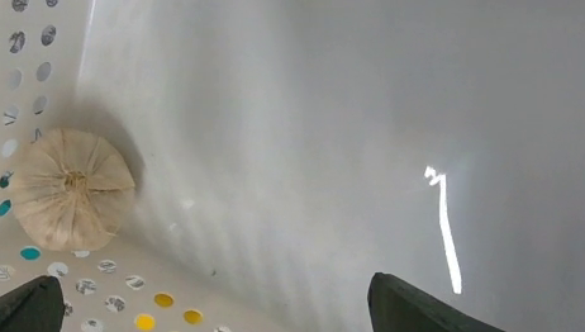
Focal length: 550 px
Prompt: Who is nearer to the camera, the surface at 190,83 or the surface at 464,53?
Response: the surface at 464,53

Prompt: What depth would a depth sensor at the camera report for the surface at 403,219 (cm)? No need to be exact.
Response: 21 cm

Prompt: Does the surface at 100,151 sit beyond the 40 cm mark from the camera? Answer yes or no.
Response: no

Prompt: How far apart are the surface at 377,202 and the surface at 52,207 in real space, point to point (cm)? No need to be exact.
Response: 12 cm

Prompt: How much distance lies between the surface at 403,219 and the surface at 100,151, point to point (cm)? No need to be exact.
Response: 12 cm

